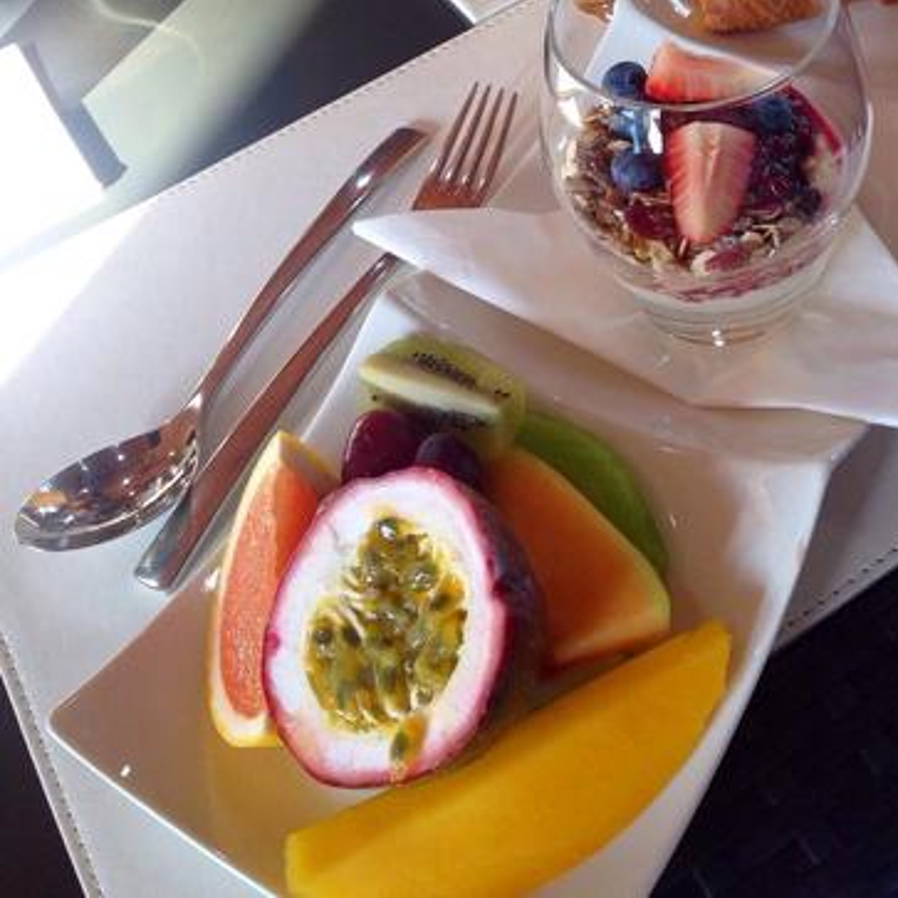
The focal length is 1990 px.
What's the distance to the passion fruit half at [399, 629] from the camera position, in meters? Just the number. 0.492
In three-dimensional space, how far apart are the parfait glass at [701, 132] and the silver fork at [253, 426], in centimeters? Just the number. 16.1
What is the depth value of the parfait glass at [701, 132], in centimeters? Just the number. 51.8
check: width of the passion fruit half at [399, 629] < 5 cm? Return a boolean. False
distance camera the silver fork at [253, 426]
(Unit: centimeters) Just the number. 57.8
